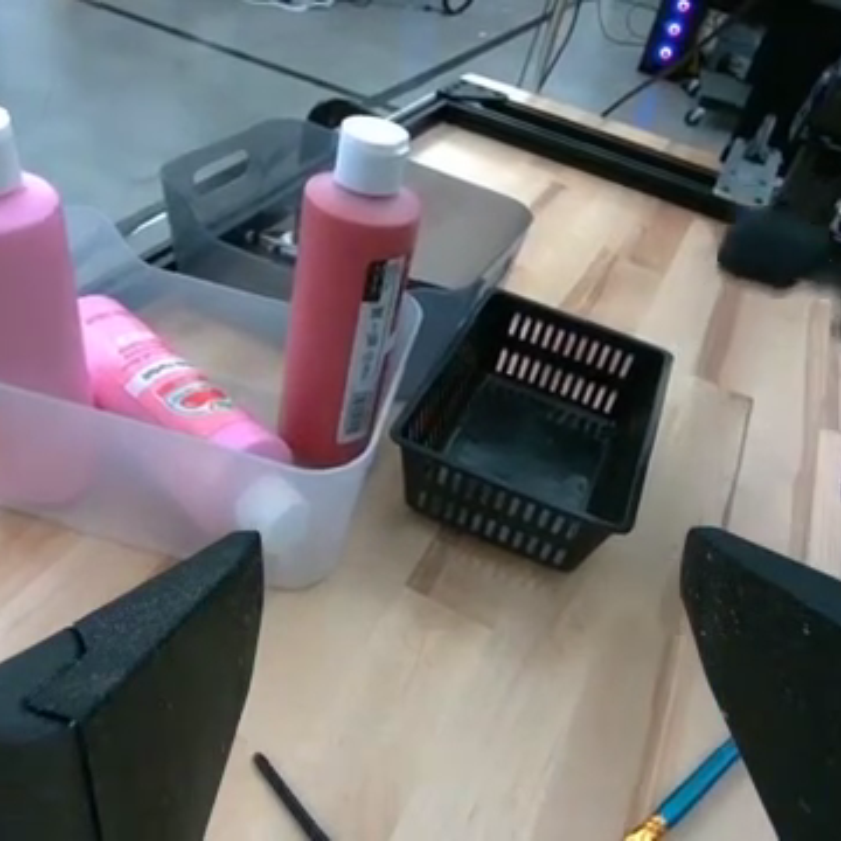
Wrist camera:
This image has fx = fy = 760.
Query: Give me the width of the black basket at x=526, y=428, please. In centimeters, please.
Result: 11.4
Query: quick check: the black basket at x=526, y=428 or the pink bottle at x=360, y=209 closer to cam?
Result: pink bottle
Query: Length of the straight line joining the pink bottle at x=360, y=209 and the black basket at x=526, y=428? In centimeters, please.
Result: 18.7
